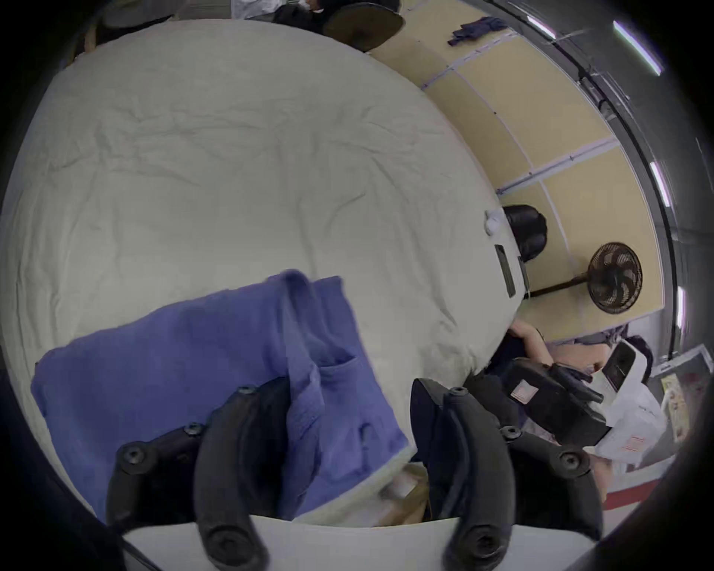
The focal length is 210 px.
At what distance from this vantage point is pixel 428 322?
0.253m

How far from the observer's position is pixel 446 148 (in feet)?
1.708

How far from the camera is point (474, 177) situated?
2.008 feet

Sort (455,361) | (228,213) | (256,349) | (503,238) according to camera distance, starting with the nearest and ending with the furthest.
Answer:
(256,349) → (228,213) → (455,361) → (503,238)

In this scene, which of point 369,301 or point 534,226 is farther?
point 534,226

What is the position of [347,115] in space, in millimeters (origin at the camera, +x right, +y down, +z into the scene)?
(-16, -285, 276)

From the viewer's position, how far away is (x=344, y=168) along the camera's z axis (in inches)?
9.26

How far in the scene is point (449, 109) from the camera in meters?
1.018

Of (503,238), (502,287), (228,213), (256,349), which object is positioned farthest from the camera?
(503,238)

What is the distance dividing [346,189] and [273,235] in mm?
109

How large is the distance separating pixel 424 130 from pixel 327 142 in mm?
407

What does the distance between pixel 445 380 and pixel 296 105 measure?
1.420 ft

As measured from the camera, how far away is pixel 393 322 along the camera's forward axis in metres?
0.220

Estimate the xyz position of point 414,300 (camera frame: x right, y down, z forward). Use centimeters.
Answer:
(6.9, 1.7, 24.8)

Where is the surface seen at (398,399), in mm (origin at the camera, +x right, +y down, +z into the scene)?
(43, 118, 200)

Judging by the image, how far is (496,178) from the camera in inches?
39.05

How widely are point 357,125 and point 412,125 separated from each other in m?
0.244

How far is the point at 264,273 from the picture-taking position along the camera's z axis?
15.6 centimetres

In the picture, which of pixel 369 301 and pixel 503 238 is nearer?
pixel 369 301

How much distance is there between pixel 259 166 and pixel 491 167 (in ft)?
4.488

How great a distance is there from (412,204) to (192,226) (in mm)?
284

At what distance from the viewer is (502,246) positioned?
1.890 feet

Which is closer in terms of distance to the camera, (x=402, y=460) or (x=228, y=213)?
(x=228, y=213)
